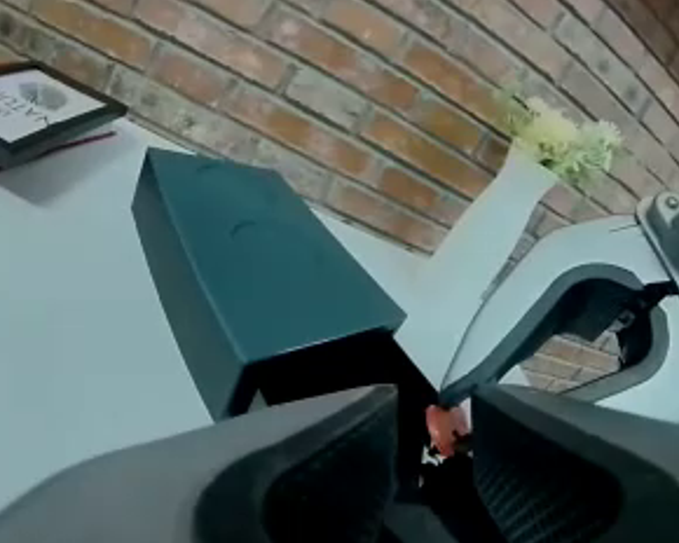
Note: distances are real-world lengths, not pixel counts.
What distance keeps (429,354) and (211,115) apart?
1.446ft

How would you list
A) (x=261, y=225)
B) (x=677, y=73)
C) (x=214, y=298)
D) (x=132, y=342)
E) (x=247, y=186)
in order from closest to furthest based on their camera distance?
(x=214, y=298) → (x=132, y=342) → (x=261, y=225) → (x=247, y=186) → (x=677, y=73)

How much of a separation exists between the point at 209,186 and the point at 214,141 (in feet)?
0.75

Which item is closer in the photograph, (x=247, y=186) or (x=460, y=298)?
(x=247, y=186)

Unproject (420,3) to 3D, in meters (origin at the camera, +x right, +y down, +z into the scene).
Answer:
(0.095, -0.366, 0.391)

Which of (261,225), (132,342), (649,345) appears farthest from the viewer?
(261,225)

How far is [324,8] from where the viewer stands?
403 mm

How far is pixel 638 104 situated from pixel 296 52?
0.59m

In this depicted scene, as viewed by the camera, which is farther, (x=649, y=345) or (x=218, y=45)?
(x=218, y=45)

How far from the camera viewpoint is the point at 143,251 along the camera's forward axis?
1.029 feet

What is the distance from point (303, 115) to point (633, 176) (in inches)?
24.53

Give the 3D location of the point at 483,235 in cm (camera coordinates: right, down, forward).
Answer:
(19.0, -4.6, 44.0)

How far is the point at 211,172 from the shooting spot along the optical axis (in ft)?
1.10

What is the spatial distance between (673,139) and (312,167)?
701 millimetres

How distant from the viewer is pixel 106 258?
0.941ft

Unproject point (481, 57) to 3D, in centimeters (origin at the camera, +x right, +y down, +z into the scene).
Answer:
(19.6, -31.3, 42.5)

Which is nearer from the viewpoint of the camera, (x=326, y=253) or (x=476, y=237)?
(x=326, y=253)

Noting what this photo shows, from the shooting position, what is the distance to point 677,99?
42.2 centimetres

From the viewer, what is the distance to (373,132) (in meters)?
0.49

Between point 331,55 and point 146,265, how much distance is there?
1.156 feet

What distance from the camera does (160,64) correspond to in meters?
0.45

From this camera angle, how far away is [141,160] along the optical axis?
1.398 feet

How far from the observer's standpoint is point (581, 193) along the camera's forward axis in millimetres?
536
